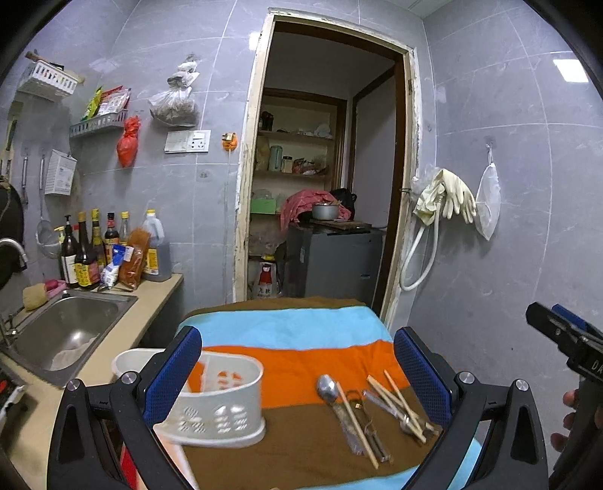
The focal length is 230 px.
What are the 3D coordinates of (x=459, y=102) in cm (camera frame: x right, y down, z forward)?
(70.6, -70.3, 64.3)

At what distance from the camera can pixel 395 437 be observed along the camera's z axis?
0.254 m

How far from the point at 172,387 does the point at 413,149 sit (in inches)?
44.75

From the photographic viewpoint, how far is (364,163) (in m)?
1.678

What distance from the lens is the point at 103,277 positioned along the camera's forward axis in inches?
24.07

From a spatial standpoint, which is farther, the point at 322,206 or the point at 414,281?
the point at 322,206

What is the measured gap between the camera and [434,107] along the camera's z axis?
0.795m

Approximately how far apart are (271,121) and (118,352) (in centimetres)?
213.0

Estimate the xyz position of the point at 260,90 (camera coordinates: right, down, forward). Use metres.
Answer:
(-0.144, -0.662, 0.703)

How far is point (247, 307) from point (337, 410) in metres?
0.370

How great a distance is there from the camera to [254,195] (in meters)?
2.067

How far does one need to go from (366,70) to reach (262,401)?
7.134 ft

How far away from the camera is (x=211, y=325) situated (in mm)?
505

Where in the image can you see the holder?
[222, 400]

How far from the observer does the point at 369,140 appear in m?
1.570

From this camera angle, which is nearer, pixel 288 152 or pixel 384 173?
pixel 384 173

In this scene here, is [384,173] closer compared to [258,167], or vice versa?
[384,173]

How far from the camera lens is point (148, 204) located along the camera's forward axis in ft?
2.390
